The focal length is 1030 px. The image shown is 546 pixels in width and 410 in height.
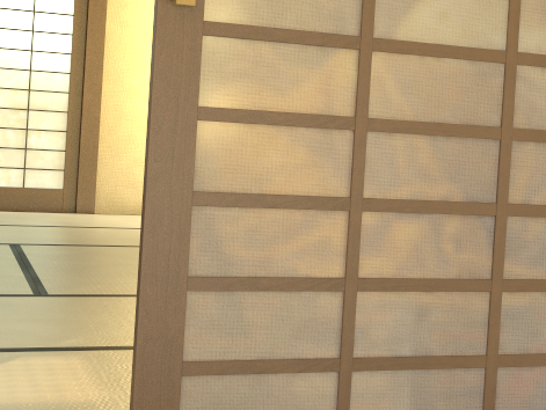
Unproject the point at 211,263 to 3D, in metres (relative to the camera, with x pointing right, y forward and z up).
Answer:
(-0.13, 2.21, -0.12)

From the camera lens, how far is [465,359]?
2.41m

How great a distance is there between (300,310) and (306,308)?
14 mm

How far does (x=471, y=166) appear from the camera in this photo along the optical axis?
7.81 feet

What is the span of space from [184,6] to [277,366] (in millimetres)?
802

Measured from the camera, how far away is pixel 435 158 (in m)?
2.35

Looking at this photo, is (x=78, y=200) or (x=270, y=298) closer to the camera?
(x=270, y=298)

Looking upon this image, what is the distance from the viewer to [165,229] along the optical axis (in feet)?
7.11

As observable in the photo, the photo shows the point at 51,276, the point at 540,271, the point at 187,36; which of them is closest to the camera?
the point at 187,36

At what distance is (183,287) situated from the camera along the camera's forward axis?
2.19 metres

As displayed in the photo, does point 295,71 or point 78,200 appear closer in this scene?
point 295,71

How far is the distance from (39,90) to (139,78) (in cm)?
77

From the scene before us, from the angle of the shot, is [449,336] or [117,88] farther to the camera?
[117,88]

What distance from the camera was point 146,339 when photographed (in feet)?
7.14

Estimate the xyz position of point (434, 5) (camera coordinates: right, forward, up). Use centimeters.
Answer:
(37, 232, 46)

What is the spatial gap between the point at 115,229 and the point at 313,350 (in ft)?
15.8

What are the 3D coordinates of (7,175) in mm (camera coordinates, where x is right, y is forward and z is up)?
(-2007, 7935, 230)

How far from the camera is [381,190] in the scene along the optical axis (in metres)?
2.32

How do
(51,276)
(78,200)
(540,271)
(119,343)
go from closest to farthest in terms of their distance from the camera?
(540,271) → (119,343) → (51,276) → (78,200)

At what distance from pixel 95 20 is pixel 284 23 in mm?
6004

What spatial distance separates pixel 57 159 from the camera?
8.03 meters

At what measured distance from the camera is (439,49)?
2.32 meters

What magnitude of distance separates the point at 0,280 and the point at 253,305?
2.65 meters
